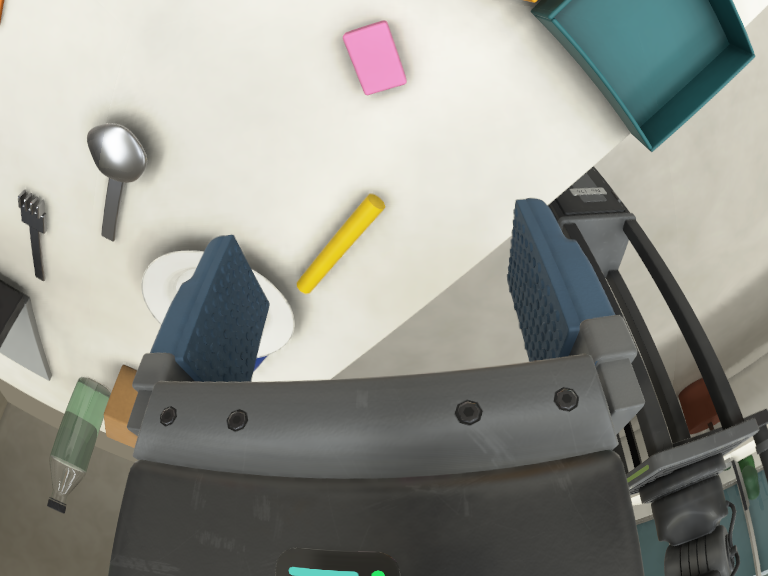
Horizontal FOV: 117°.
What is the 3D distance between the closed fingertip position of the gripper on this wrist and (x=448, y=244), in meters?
0.18

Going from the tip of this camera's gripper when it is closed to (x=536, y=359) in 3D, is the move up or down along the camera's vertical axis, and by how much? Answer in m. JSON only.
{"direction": "down", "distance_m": 0.032}

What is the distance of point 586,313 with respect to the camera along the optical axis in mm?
77

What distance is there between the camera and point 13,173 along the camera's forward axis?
0.736ft

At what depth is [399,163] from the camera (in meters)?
0.25

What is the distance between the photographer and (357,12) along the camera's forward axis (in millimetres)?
173

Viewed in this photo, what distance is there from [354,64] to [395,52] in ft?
0.08

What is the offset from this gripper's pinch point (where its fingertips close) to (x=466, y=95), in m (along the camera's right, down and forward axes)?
(0.054, -0.110, 0.079)

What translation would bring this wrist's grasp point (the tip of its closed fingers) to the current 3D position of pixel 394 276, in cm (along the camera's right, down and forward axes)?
(1.2, 0.1, 19.8)

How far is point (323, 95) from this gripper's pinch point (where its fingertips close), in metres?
0.14

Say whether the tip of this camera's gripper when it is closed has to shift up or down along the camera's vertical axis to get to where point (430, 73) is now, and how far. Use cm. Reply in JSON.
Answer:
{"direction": "up", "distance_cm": 11.9}

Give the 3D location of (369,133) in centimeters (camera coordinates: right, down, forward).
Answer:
(-0.9, -10.1, 23.2)

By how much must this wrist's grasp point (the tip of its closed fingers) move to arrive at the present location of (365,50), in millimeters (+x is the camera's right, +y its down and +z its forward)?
(-8, -120, 48)

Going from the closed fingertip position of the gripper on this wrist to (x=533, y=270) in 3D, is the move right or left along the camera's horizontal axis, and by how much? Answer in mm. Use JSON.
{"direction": "right", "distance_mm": 45}

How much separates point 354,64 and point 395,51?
0.079ft

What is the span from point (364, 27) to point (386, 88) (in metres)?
0.04

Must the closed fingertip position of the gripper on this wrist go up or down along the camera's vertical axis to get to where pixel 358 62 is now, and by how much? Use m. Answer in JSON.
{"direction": "up", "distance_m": 0.116}

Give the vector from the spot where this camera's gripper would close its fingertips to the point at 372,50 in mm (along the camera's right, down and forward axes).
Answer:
(-4, -120, 48)

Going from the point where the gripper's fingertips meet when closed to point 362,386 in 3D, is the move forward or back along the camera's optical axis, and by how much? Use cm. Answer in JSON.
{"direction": "back", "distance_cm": 6.3}

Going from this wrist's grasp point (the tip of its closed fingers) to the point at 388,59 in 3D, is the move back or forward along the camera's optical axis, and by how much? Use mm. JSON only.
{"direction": "forward", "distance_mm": 52}
